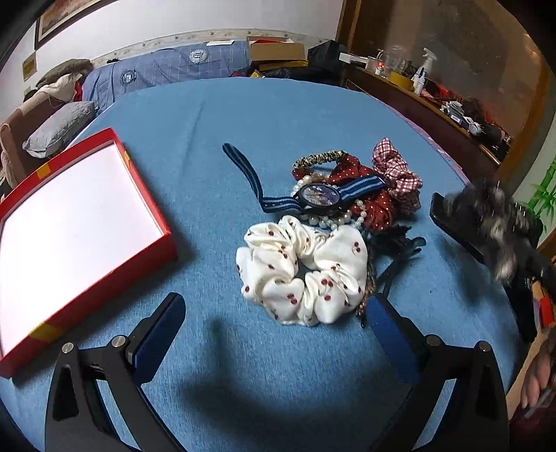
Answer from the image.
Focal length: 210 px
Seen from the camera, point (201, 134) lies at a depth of 27.5 cm.
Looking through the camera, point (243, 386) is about 10.5 cm away.
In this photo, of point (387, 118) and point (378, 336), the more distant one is point (387, 118).
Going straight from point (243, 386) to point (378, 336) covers 8.5 cm.
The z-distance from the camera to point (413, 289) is 16.1 cm.
